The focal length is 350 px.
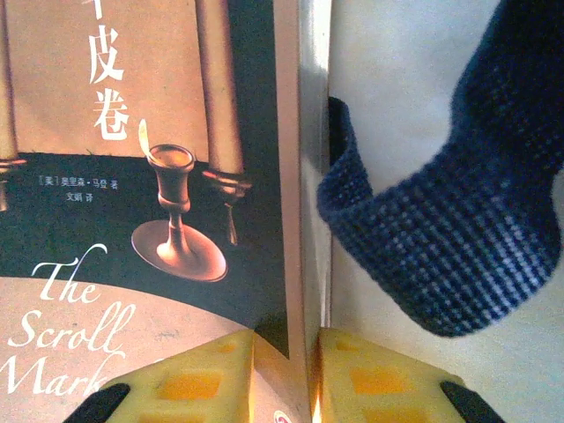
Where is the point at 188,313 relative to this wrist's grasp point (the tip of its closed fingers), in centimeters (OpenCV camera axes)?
(-2.8, -0.6, 0.9)

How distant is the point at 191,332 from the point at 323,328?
0.135 ft

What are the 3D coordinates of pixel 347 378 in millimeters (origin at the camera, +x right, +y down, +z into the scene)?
(13, 31, 66)

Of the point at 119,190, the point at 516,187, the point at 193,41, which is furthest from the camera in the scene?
the point at 119,190

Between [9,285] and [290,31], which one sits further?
[9,285]

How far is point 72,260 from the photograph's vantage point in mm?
111

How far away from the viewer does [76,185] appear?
0.104 meters

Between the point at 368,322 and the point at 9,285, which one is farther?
the point at 9,285

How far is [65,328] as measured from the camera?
0.380 ft

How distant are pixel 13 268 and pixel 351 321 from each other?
0.110 metres

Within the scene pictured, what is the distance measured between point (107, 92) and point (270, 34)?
5.1 centimetres

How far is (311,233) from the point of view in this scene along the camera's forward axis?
0.081 meters

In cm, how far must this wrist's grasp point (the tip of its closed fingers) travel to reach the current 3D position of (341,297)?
2.0

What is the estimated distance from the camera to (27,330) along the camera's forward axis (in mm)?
117

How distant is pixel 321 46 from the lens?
0.250ft

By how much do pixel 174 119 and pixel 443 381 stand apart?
0.275ft

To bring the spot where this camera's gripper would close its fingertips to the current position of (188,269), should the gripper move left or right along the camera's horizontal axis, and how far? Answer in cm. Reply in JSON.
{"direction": "left", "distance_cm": 2.7}

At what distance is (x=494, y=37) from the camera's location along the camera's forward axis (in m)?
0.062

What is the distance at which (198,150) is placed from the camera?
3.45 inches

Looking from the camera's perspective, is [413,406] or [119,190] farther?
[119,190]

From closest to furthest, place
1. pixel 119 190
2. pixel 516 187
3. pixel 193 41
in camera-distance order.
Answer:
pixel 516 187 < pixel 193 41 < pixel 119 190

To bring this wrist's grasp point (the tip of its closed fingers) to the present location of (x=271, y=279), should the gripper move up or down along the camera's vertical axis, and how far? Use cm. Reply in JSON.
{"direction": "up", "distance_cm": 2.0}

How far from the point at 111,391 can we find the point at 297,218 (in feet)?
0.159

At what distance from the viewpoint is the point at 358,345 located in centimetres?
7.9

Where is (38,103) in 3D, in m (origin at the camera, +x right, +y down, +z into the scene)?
(-0.072, -0.033, 0.101)

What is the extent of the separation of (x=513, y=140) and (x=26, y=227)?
13.4 cm

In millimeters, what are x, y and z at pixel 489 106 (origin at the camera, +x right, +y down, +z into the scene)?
(37, -20, 62)
